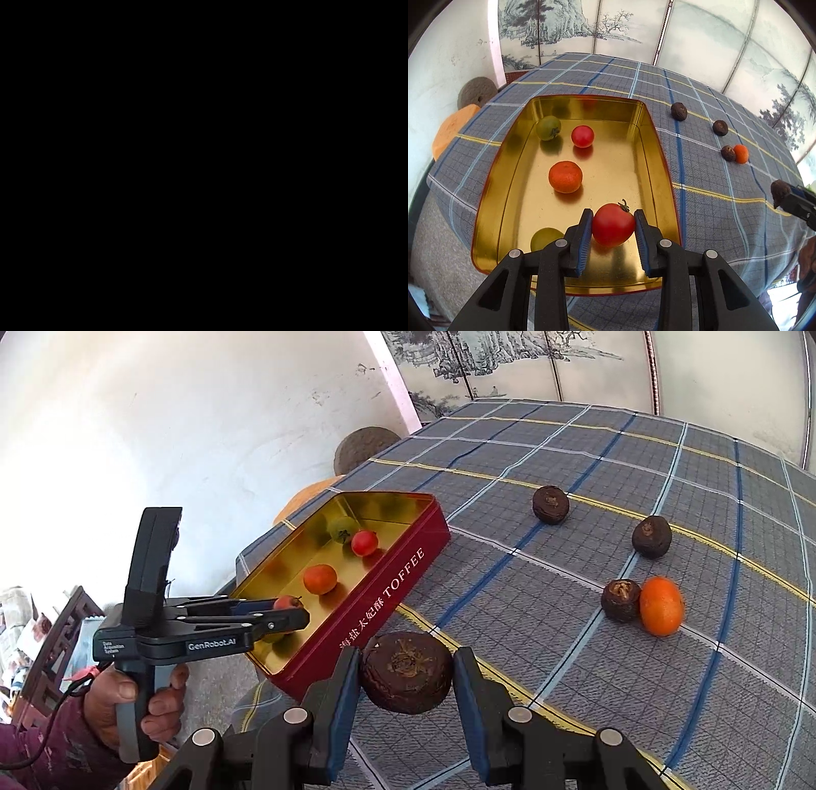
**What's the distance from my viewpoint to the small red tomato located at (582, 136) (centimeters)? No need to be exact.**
19 centimeters

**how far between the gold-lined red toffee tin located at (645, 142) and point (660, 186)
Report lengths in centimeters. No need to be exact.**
7 centimeters

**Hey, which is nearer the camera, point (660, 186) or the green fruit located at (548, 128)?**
point (660, 186)

